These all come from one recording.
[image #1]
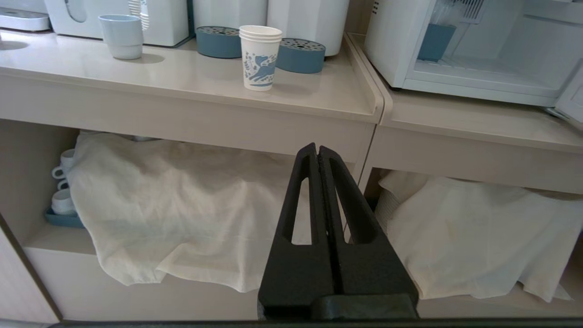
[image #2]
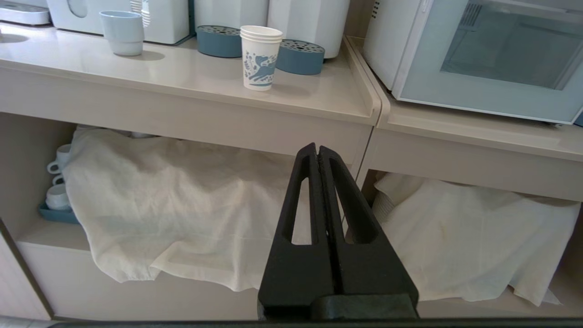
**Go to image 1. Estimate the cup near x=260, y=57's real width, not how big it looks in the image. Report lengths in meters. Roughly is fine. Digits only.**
0.06

